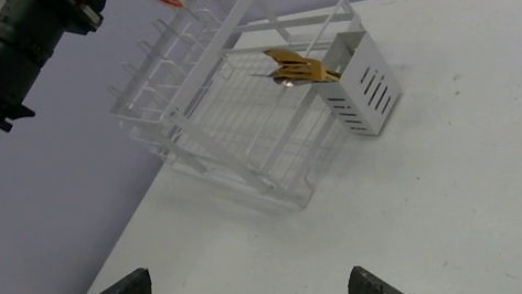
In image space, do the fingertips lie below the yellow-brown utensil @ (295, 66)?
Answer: yes
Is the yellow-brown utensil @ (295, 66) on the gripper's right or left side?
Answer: right
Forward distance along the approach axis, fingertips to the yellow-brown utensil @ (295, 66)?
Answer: approximately 35.0 cm
